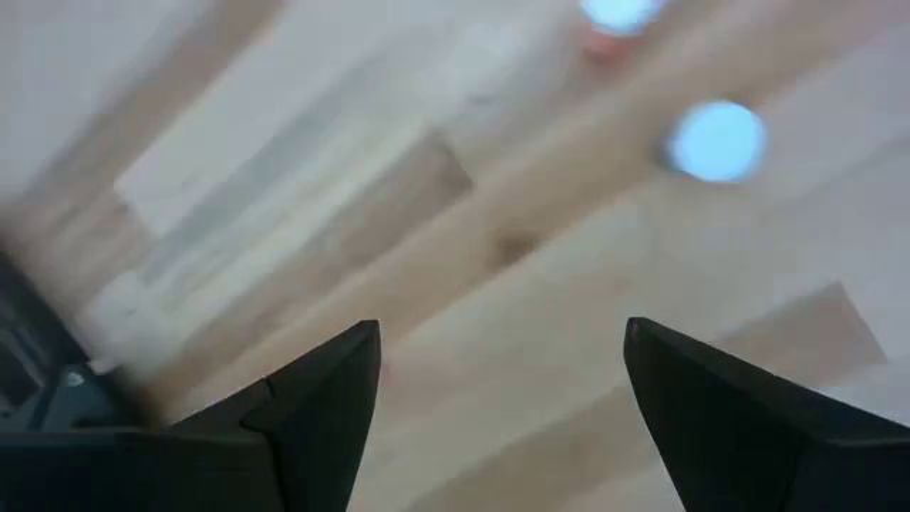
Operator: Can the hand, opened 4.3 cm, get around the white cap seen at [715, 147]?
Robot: yes
